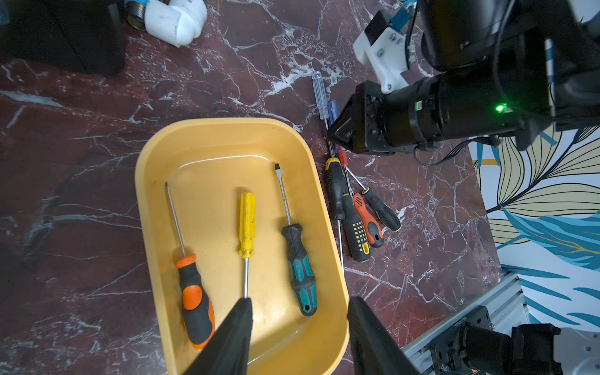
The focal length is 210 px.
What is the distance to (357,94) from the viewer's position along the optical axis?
22.2 cm

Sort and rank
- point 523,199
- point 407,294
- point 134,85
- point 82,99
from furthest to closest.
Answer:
point 523,199 → point 407,294 → point 134,85 → point 82,99

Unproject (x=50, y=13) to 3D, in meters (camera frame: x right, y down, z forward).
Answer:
(-0.172, -0.112, 0.145)

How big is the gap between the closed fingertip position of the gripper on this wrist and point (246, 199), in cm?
15.7

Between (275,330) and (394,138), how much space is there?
9.47 inches

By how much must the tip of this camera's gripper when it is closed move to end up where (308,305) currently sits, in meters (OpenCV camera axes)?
(0.010, 0.077, 0.146)

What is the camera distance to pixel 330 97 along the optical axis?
365 millimetres

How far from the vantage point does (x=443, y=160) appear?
1.577 ft

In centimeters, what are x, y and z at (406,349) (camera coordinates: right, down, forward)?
(17.0, 24.2, 33.4)

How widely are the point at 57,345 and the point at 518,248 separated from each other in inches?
34.28

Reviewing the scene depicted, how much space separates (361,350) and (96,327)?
227 millimetres

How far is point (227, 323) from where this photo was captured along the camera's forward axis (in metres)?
0.076

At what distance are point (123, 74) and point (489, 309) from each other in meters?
0.754

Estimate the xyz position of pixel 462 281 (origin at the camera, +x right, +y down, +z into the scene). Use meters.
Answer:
(0.344, 0.186, 0.442)

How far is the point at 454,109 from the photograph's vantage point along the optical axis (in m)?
0.170

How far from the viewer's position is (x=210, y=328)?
0.195 m

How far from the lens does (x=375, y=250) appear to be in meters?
0.344

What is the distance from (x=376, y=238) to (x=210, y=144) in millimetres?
262

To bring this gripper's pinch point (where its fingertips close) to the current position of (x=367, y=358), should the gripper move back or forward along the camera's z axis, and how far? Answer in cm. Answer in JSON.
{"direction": "back", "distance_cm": 2.4}

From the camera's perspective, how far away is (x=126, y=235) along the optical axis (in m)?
0.199

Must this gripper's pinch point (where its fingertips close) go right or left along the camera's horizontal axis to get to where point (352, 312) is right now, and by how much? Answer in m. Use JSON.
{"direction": "right", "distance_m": 0.022}

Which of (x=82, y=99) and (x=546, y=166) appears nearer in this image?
(x=82, y=99)

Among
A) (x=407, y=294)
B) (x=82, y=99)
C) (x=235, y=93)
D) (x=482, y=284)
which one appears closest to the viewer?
(x=82, y=99)

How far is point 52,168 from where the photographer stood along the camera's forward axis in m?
0.184

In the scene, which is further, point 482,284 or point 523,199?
point 523,199

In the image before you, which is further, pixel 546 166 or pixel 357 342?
pixel 546 166

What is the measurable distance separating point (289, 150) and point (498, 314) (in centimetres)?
60.7
